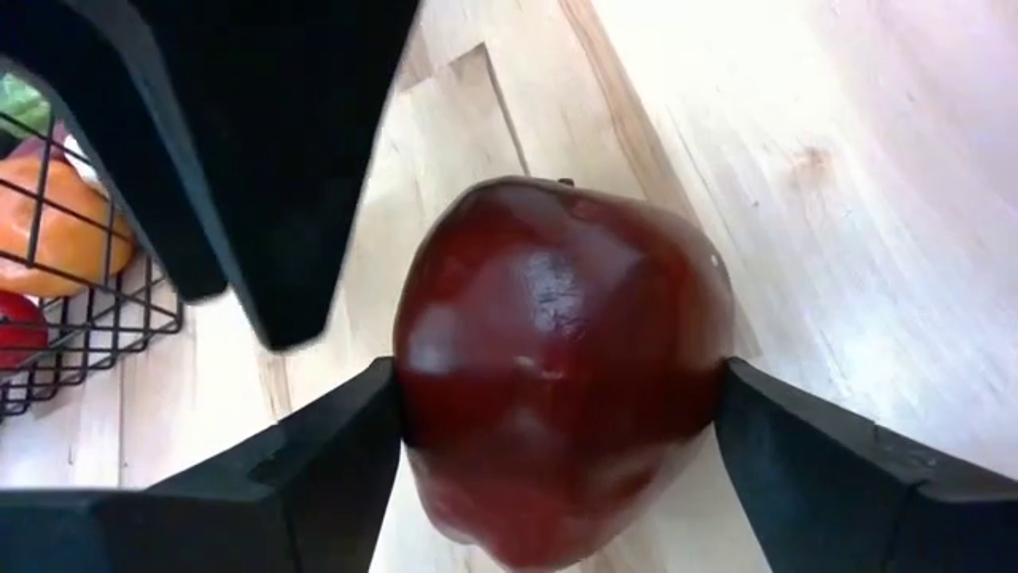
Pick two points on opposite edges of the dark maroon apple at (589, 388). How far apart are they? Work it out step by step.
Actual span ≈ 6.4 cm
Edges: (393, 342), (709, 417)
Span in pixels = √((709 − 393)² + (417 − 342)²) = 325 px
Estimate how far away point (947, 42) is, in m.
0.128
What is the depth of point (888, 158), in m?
0.127
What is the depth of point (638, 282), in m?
0.087
